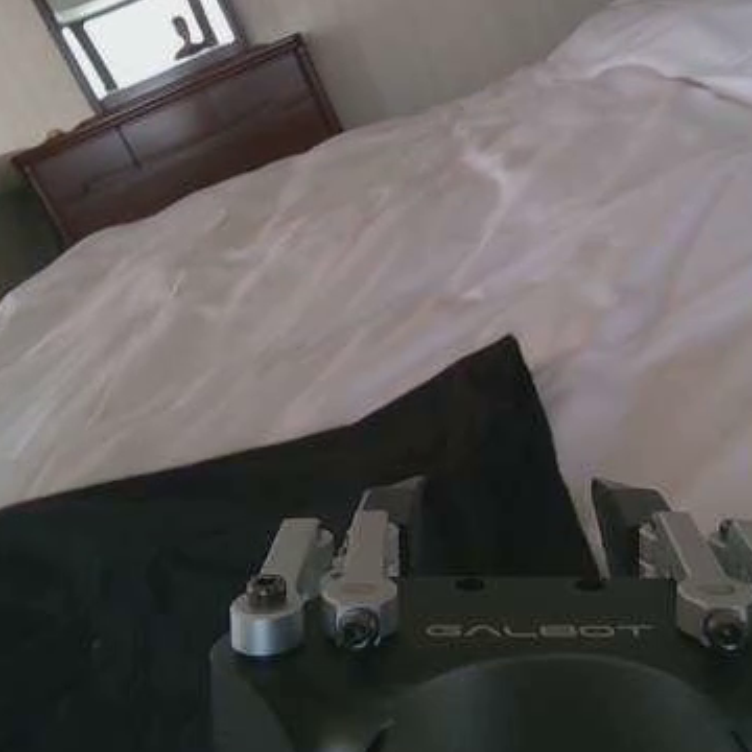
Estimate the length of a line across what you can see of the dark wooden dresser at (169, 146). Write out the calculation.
Actual size ≈ 112.9 cm
Endpoints: (44, 202), (320, 81)
Size in the image = √((320 − 44)² + (202 − 81)²) = 301 px
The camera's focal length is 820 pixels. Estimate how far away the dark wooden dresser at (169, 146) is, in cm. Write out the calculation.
Depth = focal length × actual size / size in the image = 820 × 112.9 / 301 = 307.6 cm
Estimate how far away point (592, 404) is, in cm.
39.3
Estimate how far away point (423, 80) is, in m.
3.584
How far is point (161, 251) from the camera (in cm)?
113.4
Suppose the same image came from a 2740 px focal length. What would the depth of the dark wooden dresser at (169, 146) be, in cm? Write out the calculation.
Depth = focal length × actual size / size in the image = 2740 × 112.9 / 301 = 1027.7 cm
